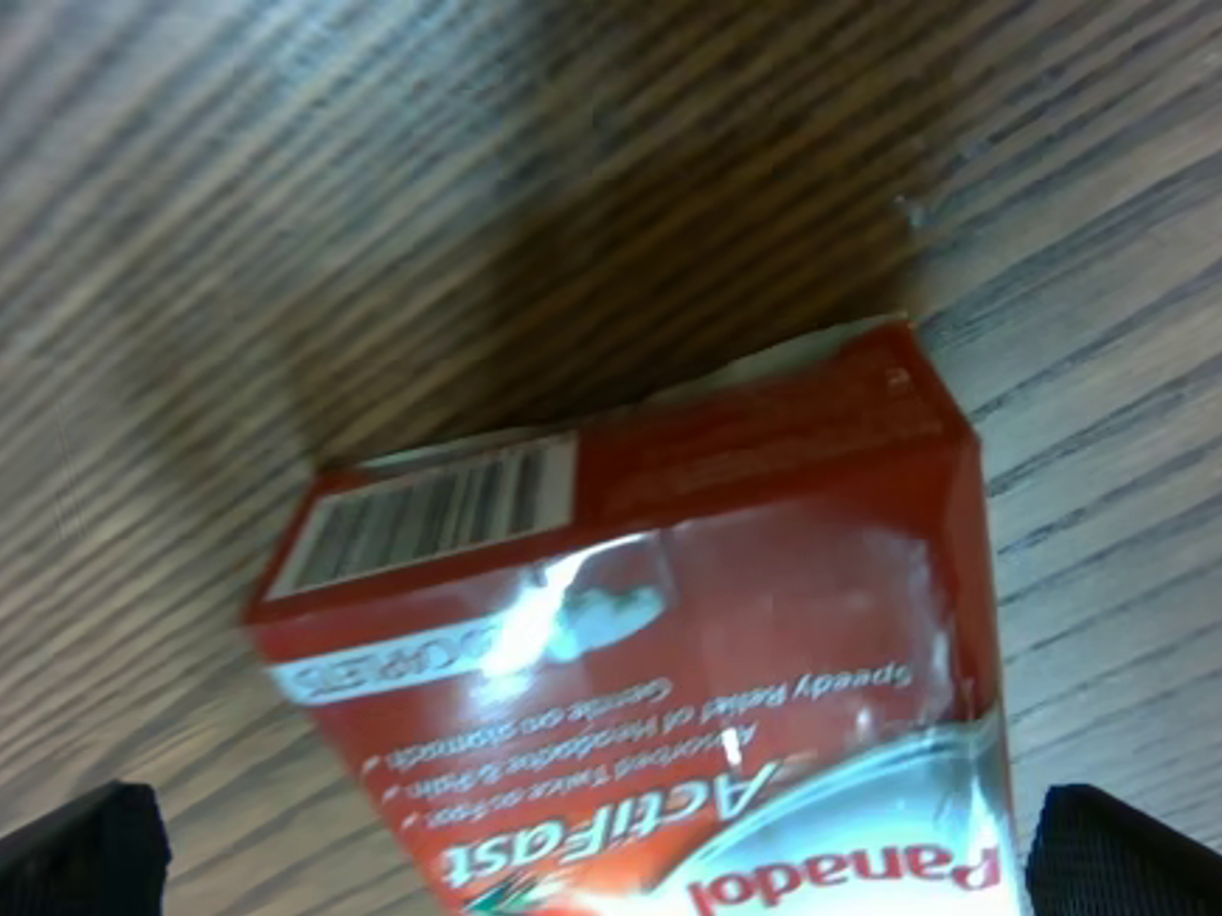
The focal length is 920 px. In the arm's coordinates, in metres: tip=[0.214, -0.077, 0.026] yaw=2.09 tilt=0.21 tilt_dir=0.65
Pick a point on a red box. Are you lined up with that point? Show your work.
Red box: at (627, 642)
Where the gripper would land: (581, 790)
Gap right in the image ≈ 0.004 m
Gap up in the image ≈ 0.022 m
Image right, in the arm's axes = (cos(yaw), sin(yaw)) = (cos(2.09), sin(2.09)) = (-0.496, 0.868)
Image up, in the arm's axes = (-sin(yaw), cos(yaw)) = (-0.868, -0.496)
Move = gap right × image right + gap up × image up = 0.004 × (-0.496, 0.868) + 0.022 × (-0.868, -0.496) = (-0.021, -0.007) m
Target = tip + move = (0.214, -0.077) + (-0.021, -0.007) = (0.193, -0.084) m
Length of the move = √((-0.021)² + (-0.007)²) = 0.022 m
Lined up (within 0.02 m)? 0.022 ≥ 0.02, so no
